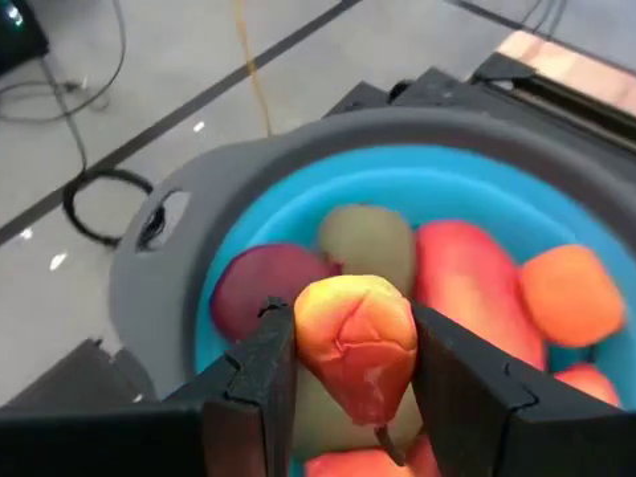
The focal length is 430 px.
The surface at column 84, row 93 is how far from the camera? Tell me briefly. Roughly 173.0 cm.
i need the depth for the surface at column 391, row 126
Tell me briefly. Maybe 20.6 cm.
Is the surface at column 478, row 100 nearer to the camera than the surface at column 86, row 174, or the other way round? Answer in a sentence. The surface at column 478, row 100 is the nearer one.
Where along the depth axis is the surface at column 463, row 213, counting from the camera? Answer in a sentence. I'd estimate 21.7 cm.
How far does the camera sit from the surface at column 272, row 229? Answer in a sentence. The surface at column 272, row 229 sits about 19.7 cm away.
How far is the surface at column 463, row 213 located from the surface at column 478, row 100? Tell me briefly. Somewhere around 15.9 cm.
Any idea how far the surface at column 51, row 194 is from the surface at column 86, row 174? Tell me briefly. approx 13.4 cm
